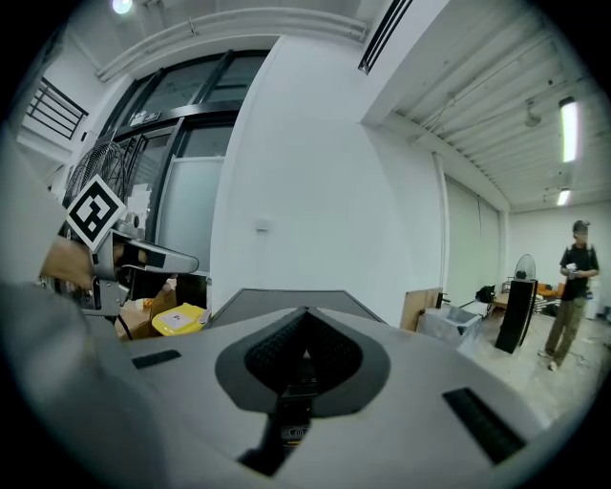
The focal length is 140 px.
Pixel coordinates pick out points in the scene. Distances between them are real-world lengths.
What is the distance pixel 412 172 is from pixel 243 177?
5.592 feet

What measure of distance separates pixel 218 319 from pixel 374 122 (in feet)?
6.388

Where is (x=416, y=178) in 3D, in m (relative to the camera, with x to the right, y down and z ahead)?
(1.209, -0.676, 1.322)

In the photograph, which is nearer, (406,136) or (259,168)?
(259,168)

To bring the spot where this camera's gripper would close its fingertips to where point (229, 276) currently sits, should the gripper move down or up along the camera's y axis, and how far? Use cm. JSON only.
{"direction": "down", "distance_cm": 22.5}

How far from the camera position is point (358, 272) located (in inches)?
44.81

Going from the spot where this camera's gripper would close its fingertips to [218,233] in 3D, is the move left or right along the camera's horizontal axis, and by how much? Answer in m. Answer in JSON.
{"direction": "left", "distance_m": 0.657}

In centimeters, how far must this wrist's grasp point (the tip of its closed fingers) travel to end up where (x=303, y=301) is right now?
58.9

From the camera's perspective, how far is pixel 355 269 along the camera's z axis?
1.135m

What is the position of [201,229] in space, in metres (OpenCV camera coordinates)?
(-1.050, -0.090, 1.242)

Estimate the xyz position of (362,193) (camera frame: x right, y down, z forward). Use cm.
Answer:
(46.7, -39.2, 117.7)

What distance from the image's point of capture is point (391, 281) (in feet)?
3.926

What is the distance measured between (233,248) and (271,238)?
0.293m

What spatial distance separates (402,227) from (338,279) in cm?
79.9

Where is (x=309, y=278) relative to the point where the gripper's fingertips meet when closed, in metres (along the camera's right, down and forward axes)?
(0.019, 0.246, 0.962)

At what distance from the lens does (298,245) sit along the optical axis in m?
1.065

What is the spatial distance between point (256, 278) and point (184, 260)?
0.899 meters

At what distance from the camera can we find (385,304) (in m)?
1.176

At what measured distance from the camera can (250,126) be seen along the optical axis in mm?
1039

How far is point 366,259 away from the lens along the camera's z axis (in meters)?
1.155

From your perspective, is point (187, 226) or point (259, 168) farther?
point (187, 226)

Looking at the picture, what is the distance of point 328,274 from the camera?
1.094 m

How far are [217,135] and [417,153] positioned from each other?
243.0 cm

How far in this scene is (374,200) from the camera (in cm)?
119.6
